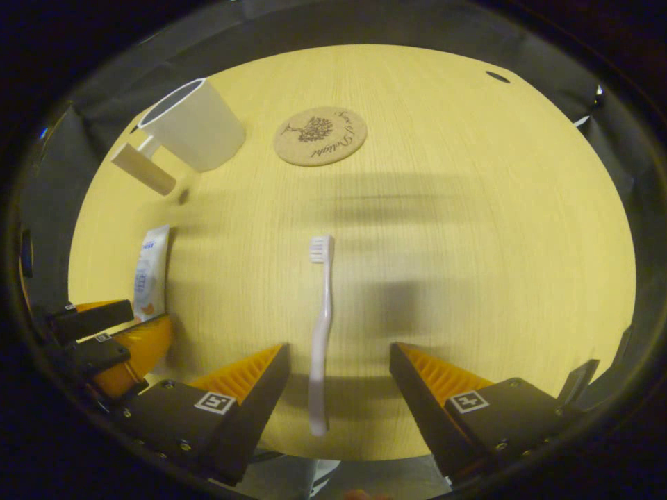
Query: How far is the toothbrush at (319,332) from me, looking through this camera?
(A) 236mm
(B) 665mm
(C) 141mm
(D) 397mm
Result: (C)
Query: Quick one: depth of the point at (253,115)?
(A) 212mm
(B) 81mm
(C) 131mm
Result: (A)
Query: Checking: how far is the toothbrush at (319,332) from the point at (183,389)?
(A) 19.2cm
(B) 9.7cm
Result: (B)
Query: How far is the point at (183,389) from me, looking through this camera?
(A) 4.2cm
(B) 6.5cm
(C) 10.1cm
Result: (B)
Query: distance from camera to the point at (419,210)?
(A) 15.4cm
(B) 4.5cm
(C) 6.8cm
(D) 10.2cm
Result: (A)
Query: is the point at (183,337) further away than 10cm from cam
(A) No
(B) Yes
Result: (B)
